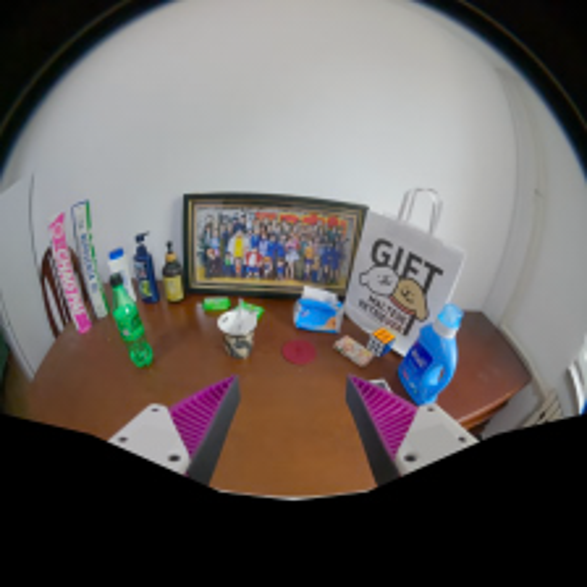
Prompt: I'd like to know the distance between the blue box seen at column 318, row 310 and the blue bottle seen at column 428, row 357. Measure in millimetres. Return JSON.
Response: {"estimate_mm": 341}

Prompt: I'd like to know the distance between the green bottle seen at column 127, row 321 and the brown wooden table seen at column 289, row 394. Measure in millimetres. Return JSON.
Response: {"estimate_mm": 393}

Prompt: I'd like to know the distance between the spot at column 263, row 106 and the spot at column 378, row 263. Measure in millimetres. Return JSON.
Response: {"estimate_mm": 637}

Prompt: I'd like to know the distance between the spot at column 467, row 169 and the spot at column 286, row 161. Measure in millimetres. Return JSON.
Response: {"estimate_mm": 831}

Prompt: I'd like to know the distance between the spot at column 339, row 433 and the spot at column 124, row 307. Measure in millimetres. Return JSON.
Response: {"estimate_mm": 516}

